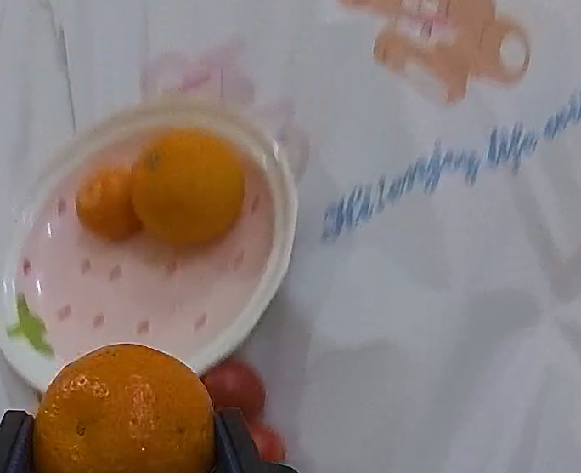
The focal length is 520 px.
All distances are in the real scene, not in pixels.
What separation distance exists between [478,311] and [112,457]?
177 mm

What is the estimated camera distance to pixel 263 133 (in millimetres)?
294

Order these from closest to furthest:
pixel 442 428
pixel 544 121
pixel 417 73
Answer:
pixel 442 428, pixel 544 121, pixel 417 73

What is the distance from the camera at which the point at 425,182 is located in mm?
255

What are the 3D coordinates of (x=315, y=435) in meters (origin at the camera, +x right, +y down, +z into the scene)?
(0.014, 0.085, 0.220)

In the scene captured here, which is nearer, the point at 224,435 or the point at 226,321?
the point at 224,435

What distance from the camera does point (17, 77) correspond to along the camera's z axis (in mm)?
416

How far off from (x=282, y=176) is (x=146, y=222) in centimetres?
7.8

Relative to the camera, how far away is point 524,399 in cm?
20.3

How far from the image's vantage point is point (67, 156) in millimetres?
333

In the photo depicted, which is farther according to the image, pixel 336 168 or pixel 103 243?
pixel 103 243

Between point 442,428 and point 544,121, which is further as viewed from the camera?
point 544,121

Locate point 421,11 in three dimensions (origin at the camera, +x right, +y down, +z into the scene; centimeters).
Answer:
(9.4, -14.4, 31.5)

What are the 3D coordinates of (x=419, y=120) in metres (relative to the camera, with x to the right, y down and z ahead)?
(0.072, -0.062, 0.275)

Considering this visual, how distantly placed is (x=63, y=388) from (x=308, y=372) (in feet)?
0.49

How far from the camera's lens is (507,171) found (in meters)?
0.26

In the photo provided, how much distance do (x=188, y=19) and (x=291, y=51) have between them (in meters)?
0.11

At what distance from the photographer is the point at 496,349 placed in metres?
0.22

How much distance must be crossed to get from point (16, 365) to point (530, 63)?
0.34m

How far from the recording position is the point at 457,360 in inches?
8.36

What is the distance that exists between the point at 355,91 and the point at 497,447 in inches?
7.93

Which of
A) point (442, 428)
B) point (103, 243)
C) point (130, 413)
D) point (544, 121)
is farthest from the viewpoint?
point (103, 243)

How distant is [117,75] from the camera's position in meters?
0.38
